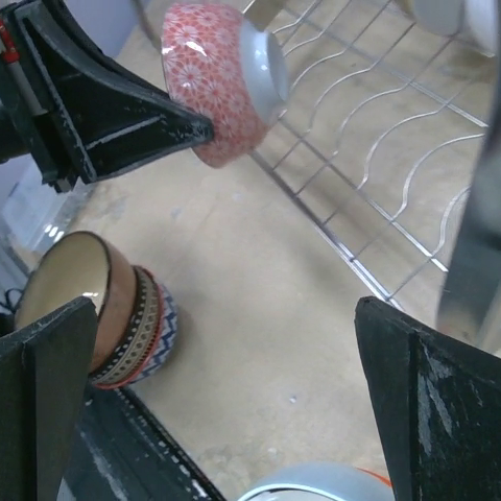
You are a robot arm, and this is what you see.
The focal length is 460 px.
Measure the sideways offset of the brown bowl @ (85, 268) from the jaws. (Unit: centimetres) 12.0 cm left
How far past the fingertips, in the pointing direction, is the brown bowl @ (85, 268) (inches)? approximately 5.8 in
